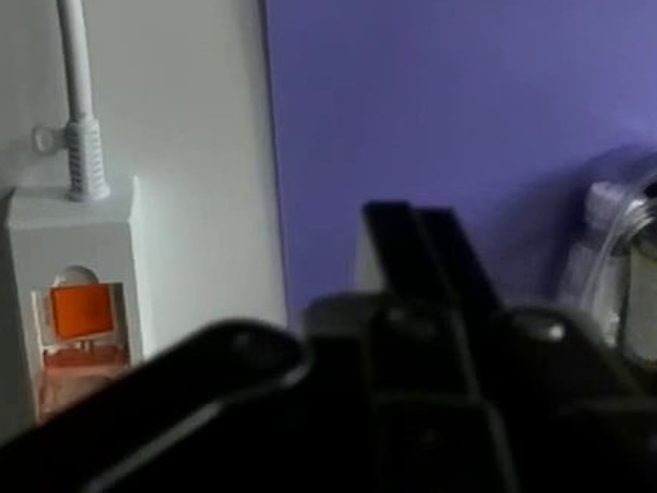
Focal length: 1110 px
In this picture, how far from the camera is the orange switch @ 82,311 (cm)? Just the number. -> 40.6
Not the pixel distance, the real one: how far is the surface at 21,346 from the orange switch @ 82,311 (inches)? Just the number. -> 2.3
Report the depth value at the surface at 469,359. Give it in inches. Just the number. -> 5.0
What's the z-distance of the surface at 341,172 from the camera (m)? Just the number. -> 0.435
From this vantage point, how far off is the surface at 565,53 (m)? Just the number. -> 0.428
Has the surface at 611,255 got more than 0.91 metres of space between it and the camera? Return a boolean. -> False
